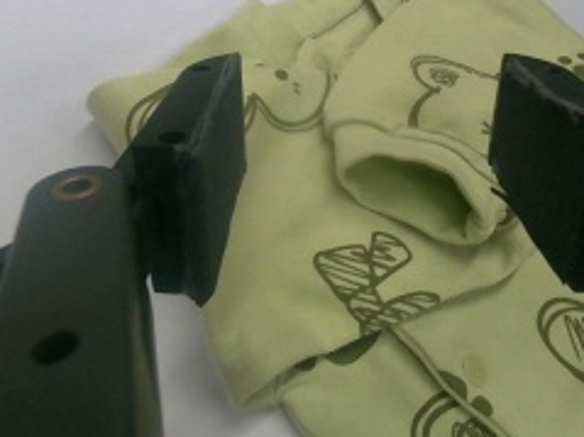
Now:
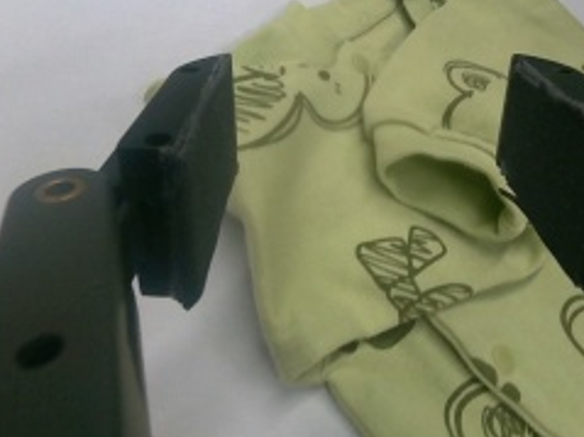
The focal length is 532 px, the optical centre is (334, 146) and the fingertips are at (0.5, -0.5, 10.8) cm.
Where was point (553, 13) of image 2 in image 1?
[527, 4]
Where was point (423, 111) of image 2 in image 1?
[388, 109]
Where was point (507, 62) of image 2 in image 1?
[494, 60]
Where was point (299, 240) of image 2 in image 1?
[251, 251]
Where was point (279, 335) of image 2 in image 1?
[226, 355]
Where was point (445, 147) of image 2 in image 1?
[409, 147]
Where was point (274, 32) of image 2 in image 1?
[230, 31]
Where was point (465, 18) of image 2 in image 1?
[434, 11]
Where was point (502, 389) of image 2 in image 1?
[472, 403]
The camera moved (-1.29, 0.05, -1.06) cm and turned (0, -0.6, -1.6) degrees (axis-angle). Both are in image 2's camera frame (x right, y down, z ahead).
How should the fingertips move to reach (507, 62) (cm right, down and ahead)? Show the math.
In image 1: (494, 60)
Lens distortion: small
Without the rotation = (494, 60) rotated by (0, 0.6, 1.6) degrees = (502, 64)
Parallax in x = 502 - 507 = -5 px, too small to triangulate
Depth by eye: about 25.5 cm
Right of the camera = (x - centre x) * depth / focal length = (507 - 334) * 25.5 / 532 = 8.3 cm
Down from the camera = (y - centre y) * depth / focal length = (62 - 146) * 25.5 / 532 = -4.0 cm
From the fingertips = (right, down, depth) - fingertips = (8.3, -4.0, 25.5) - (0.5, -0.5, 10.8) = (7.8, -3.5, 14.7) cm
Between the fingers? no
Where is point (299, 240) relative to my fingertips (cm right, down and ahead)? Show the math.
In image 1: (251, 251)
Lens distortion: small
Without the rotation = (251, 251) rotated by (0, 0.6, 1.6) degrees = (254, 249)
Parallax in x = 254 - 299 = -45 px
Pixels from centre = 254 - 334 = -80 px
Depth = (focal length * move right - pixels from centre * move ahead) / parallax = (532 * (-1.29) - (-80) * (-1.06)) / (-45) = (-686.28 - 84.8) / (-45) = -771.08 / (-45) = 17.1 cm
Right of the camera = (x - centre x) * depth / focal length = (299 - 334) * 17.1 / 532 = -1.1 cm
Down from the camera = (y - centre y) * depth / focal length = (240 - 146) * 17.1 / 532 = 3.0 cm
From the fingertips = (right, down, depth) - fingertips = (-1.1, 3.0, 17.1) - (0.5, -0.5, 10.8) = (-1.6, 3.5, 6.3) cm
Between the fingers? no
